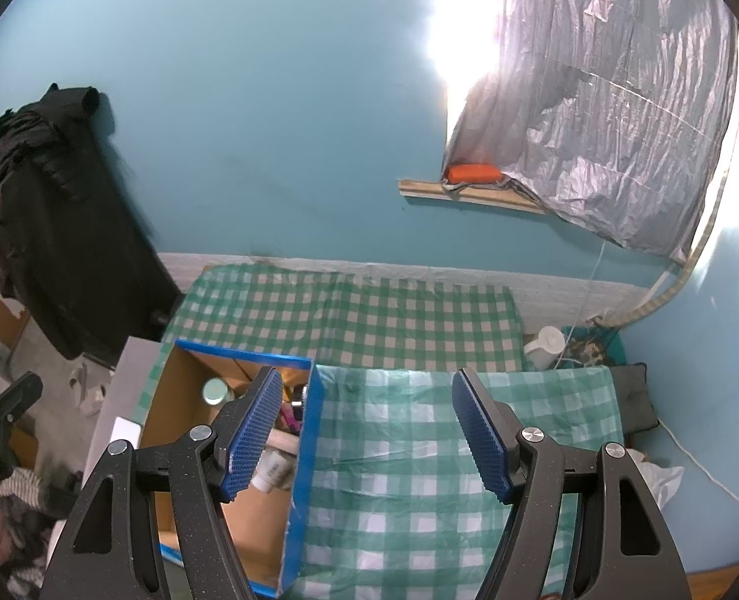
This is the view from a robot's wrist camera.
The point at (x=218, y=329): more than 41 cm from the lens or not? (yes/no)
yes
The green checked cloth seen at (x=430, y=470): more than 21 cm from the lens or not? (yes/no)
yes
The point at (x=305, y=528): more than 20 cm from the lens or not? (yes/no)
yes
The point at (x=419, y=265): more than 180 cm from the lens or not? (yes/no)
no
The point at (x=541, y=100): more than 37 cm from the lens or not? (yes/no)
yes
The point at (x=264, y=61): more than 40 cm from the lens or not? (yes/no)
yes
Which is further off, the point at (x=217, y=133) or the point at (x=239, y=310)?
point at (x=239, y=310)
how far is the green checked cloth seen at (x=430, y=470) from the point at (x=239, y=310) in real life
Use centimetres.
81.9
